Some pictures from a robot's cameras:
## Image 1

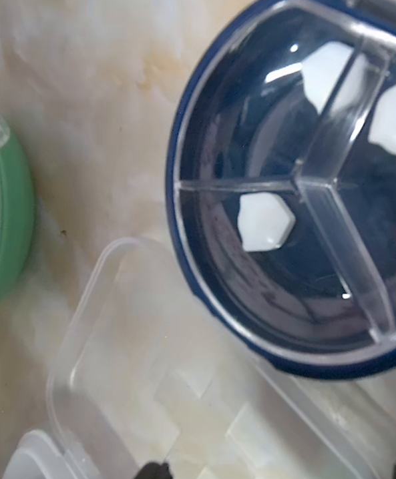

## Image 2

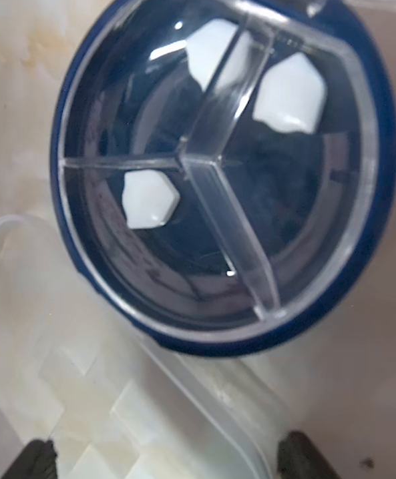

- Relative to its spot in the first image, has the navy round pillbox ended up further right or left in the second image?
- Left.
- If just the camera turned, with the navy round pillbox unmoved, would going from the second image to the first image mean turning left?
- Yes.
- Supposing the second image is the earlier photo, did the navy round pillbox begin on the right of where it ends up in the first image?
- No.
